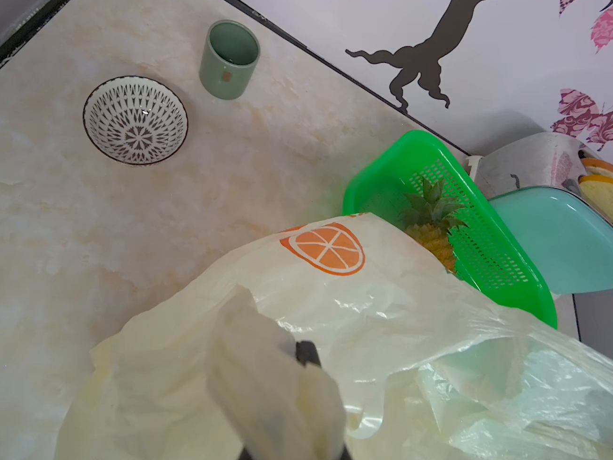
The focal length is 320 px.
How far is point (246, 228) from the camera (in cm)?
45.3
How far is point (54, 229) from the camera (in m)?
0.357
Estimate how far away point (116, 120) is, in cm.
40.5
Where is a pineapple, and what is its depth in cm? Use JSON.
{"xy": [429, 217], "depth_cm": 51.3}
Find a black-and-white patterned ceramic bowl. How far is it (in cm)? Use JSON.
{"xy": [136, 119], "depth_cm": 42.1}
